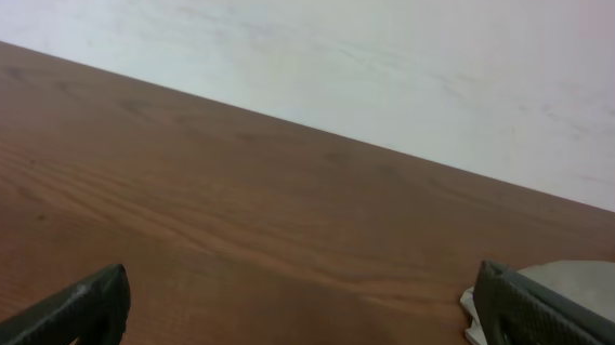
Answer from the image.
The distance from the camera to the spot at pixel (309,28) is 55.4 centimeters.
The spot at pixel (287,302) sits 30.1 centimeters from the camera.
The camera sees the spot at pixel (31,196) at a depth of 33.1 centimeters.
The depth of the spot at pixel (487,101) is 56.6 centimeters.
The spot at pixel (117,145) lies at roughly 43.8 centimeters from the camera.
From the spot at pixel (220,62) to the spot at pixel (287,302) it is 44.7 centimeters.
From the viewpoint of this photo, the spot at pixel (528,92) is 55.1 centimeters away.
